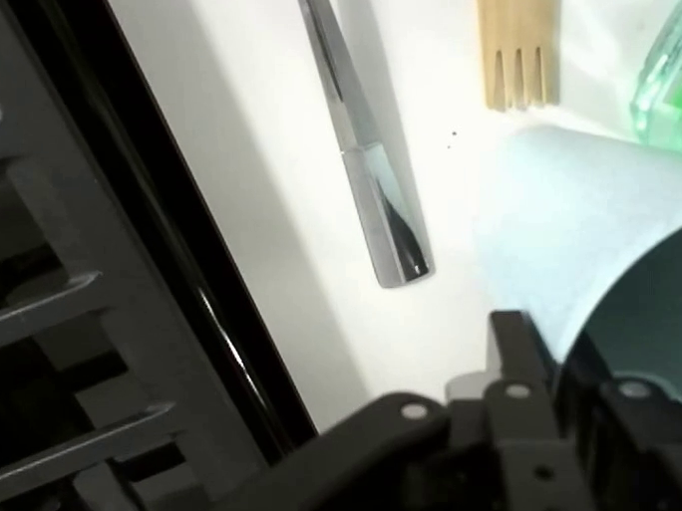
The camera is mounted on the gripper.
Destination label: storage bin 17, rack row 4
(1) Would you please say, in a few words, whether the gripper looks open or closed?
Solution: Closed on an object's edge.
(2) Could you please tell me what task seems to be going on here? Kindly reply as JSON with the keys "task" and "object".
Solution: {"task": "picking up or moving an object", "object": "light blue cup"}
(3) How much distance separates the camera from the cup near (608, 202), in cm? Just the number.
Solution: 15.9
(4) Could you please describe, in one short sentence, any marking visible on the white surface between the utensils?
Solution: There are a couple of tiny dark specks on the white surface.
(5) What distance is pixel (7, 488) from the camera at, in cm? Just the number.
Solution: 25.0
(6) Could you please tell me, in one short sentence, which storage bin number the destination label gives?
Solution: The label gives storage bin 17.
